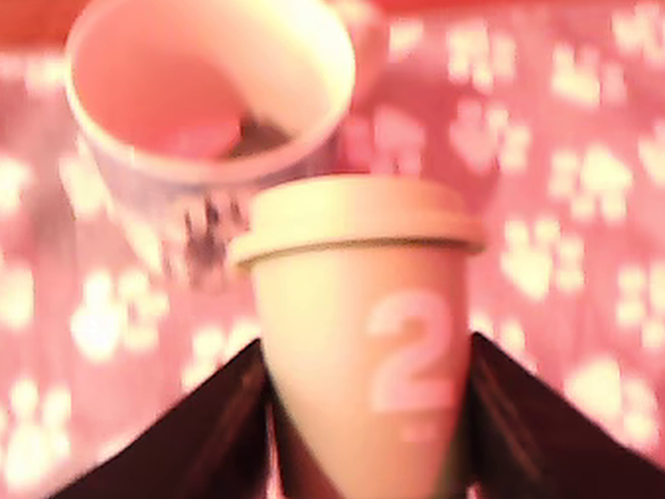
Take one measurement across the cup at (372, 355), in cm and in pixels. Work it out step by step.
Physical size ≈ 2.6 cm
Edge pixels: (263, 350), (466, 361)
Size in pixels = sqrt((466 - 263)^2 + (361 - 350)^2) = 203 px
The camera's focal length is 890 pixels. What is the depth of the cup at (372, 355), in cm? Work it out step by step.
Distance = focal length * physical size / size in pixels = 890 * 2.6 / 203 = 11.4 cm
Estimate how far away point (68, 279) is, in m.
0.30
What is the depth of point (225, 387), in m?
0.11
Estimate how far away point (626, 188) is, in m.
0.33
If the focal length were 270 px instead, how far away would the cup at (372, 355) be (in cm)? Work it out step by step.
Distance = focal length * physical size / size in pixels = 270 * 2.6 / 203 = 3.5 cm
